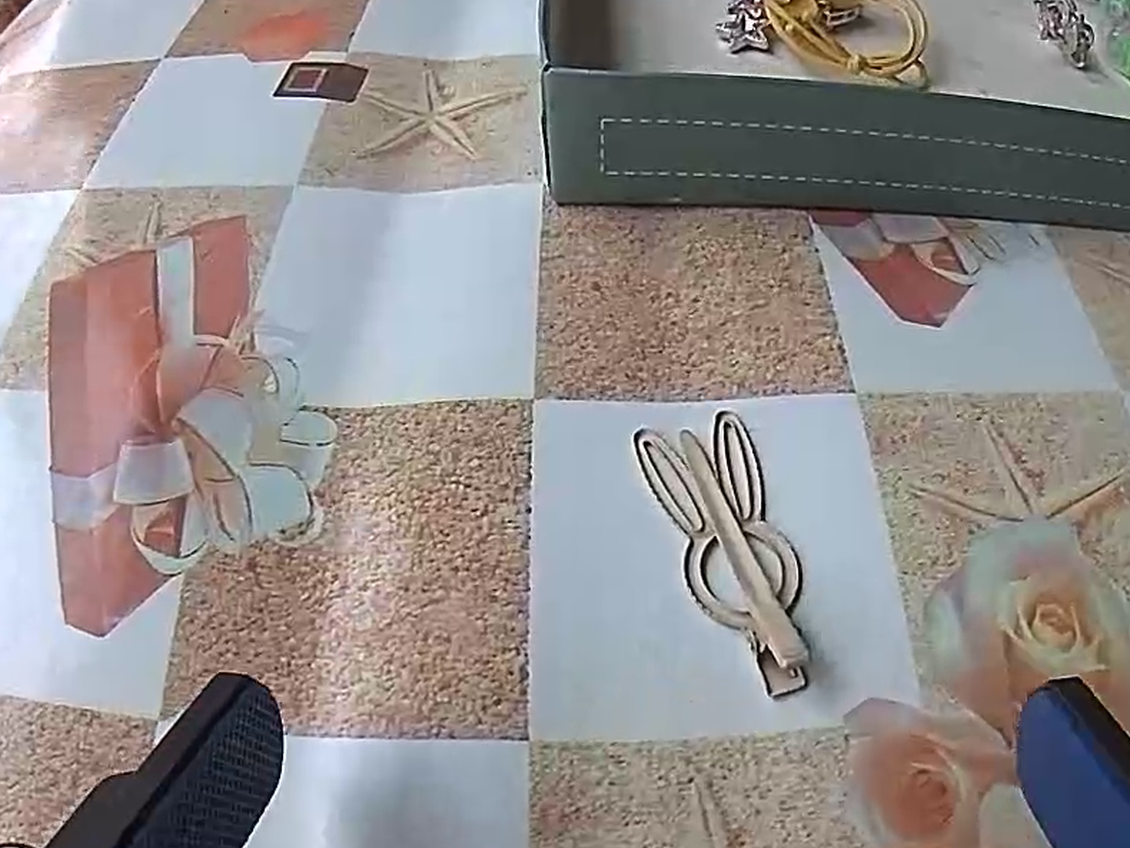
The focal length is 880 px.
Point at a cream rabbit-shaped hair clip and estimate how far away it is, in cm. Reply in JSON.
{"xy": [711, 498], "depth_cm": 15.7}
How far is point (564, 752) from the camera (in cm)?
12.8
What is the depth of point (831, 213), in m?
0.206
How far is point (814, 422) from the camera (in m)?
0.168
